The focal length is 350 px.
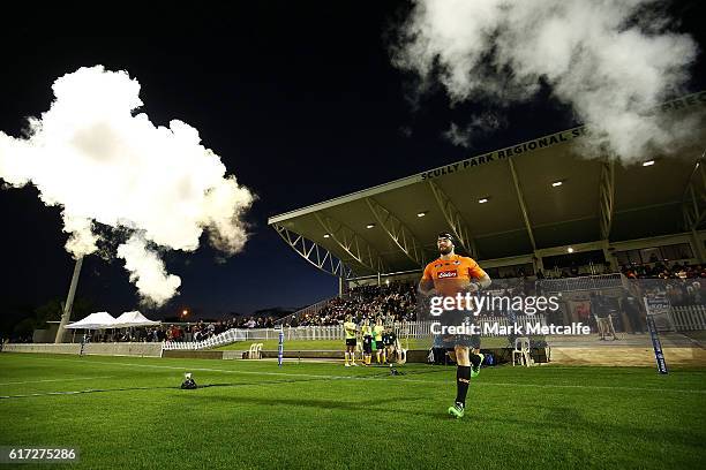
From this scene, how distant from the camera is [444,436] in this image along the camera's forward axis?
299cm

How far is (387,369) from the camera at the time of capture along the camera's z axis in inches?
446

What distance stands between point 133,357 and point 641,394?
28864 mm

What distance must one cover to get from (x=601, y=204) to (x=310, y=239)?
23843mm

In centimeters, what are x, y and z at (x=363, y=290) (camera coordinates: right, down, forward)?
(112, 570, 3603)

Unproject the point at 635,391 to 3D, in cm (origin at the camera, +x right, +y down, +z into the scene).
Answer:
(407, 225, 510)

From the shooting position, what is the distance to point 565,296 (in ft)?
66.7

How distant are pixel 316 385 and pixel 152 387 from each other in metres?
3.27

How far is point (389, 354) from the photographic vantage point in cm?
1488

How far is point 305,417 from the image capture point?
3.91m

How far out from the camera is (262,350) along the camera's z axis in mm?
21438

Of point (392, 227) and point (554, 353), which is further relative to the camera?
point (392, 227)

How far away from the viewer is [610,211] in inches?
872

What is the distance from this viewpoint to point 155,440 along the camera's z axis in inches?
120

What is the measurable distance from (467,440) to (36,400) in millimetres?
6331

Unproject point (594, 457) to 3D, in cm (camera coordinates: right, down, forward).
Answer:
(161, 149, 236)

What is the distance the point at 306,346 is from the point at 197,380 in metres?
12.8

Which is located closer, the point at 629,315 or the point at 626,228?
the point at 629,315

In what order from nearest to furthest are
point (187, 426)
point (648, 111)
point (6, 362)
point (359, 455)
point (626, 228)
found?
1. point (359, 455)
2. point (187, 426)
3. point (648, 111)
4. point (6, 362)
5. point (626, 228)

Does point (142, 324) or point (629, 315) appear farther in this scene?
point (142, 324)

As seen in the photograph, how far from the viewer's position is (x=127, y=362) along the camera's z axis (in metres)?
18.4

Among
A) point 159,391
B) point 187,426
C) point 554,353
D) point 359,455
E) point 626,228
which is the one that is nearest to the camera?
point 359,455

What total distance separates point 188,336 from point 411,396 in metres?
25.9
